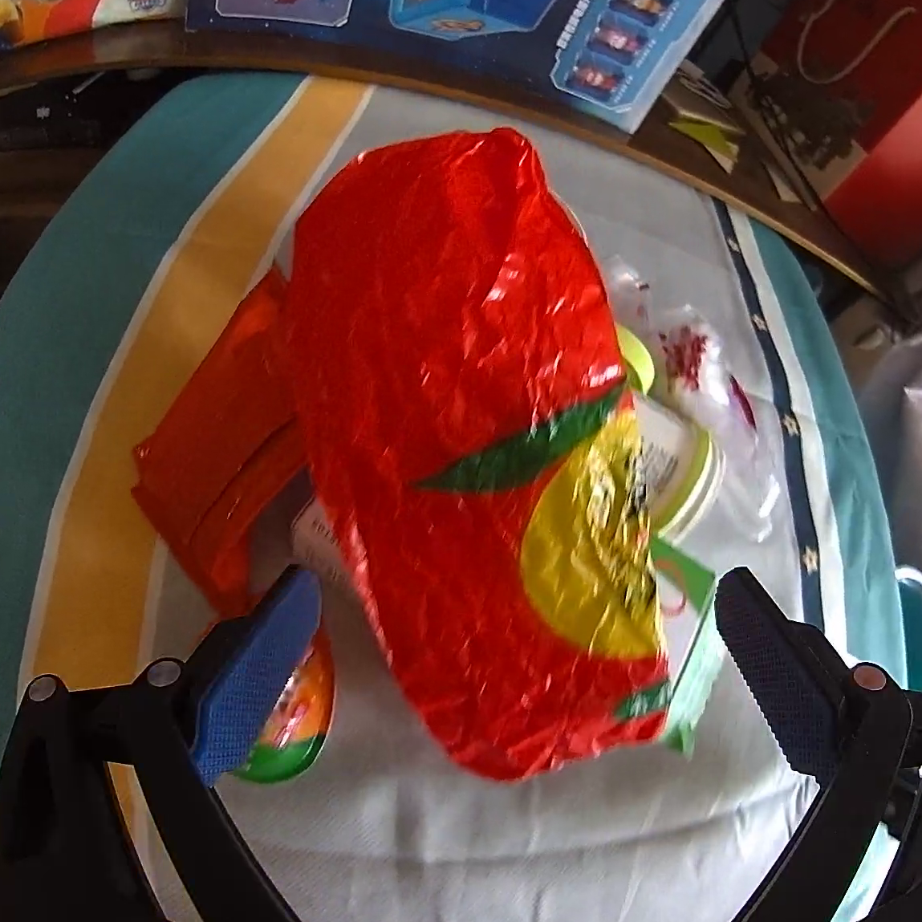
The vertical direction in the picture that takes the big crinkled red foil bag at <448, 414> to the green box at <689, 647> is down.
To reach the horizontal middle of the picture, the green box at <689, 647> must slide left.
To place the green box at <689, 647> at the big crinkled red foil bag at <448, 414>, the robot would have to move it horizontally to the left in the image.
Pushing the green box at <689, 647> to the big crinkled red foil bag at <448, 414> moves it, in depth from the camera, closer
